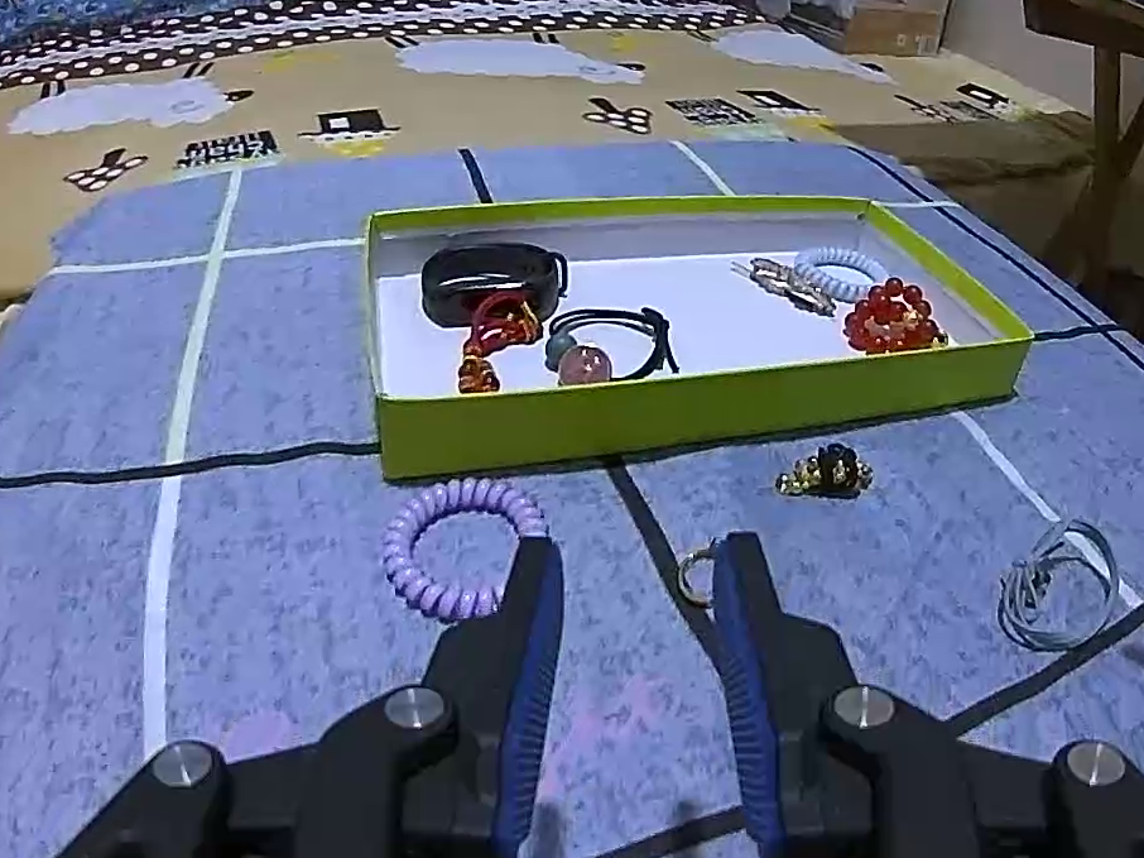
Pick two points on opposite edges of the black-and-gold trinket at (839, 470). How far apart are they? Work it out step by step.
Physical span ≈ 3.0 cm
Opposite edges: (791, 468), (871, 472)
Span in pixels = sqrt((871 - 791)^2 + (472 - 468)^2) = 80 px
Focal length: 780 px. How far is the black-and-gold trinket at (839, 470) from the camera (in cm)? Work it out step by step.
Depth = focal length * physical span / span in pixels = 780 * 3.0 / 80 = 29.2 cm
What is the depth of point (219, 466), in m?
0.245
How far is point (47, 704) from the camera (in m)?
0.153
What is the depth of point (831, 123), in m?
0.930
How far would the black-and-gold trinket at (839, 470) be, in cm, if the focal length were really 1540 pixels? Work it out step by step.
Depth = focal length * physical span / span in pixels = 1540 * 3.0 / 80 = 57.8 cm
